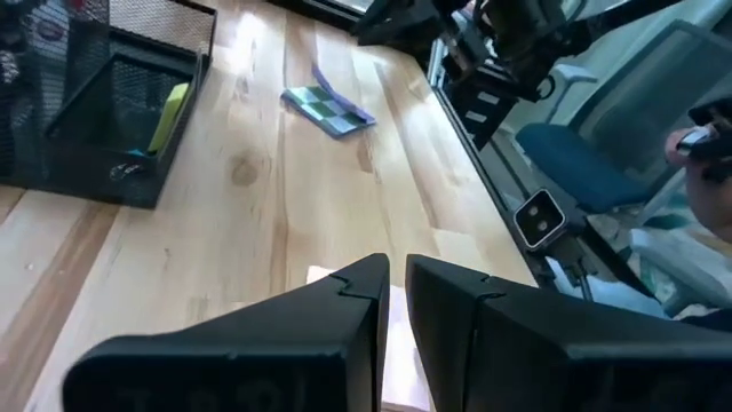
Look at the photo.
- Does the spot at 477,87 fall at a range of less than 10 inches from the camera? Reply YES or NO.
- NO
- Of the spot at 431,254 and the spot at 418,290, which sits deeper in the scene?
- The spot at 431,254, I'd say.
- How much distance lies between the spot at 418,290 and the spot at 464,374, point to point? A rough figure will do.
- 1 inch or so.
- need distance the spot at 431,254 to the spot at 339,226
A rough figure will do.
- It comes to 3 inches.
- Tell me the distance between the camera and the spot at 334,175. A rough figure will do.
- Roughly 12 inches.
- Tell me by how much the spot at 256,25 is farther from the camera than the spot at 464,374. A rough figure will do.
- By about 16 inches.
- Looking at this photo, what's the depth of the spot at 339,226? A rough figure will do.
- Roughly 11 inches.
